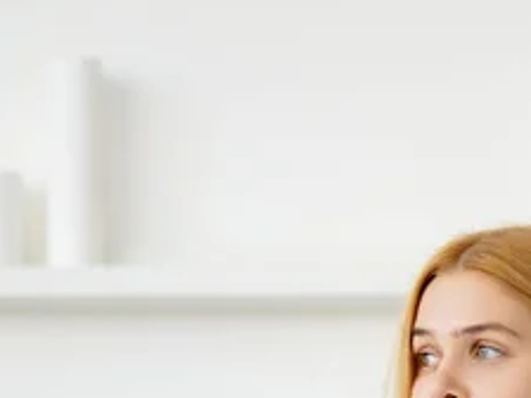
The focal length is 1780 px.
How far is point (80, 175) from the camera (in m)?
2.133
